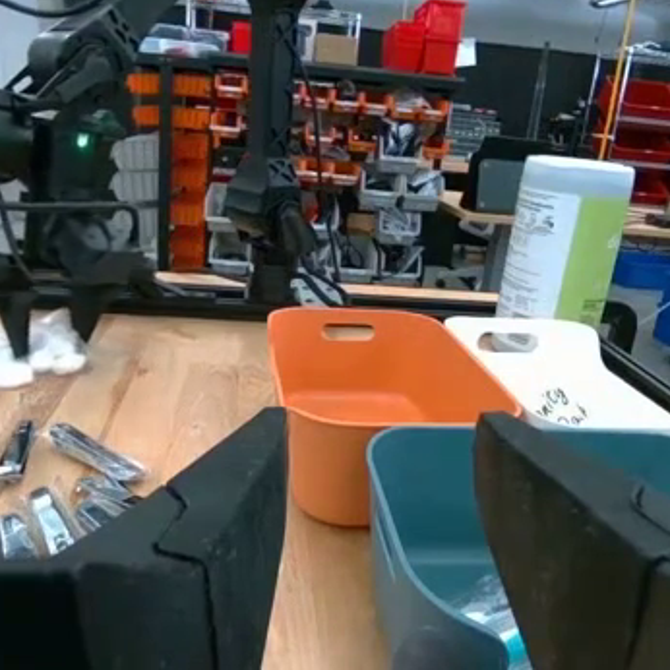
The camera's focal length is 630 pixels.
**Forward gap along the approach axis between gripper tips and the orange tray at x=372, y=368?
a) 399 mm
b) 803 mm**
a) 399 mm

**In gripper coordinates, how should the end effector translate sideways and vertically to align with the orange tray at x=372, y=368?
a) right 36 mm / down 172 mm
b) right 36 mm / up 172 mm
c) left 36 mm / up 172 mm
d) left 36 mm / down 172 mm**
a) right 36 mm / down 172 mm

